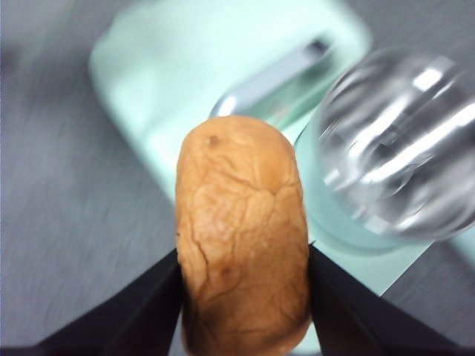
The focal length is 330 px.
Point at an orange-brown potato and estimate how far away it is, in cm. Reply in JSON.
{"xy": [241, 225], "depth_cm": 9.5}
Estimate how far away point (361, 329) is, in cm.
7.4
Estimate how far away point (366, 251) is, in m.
0.322
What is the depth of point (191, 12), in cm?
35.2
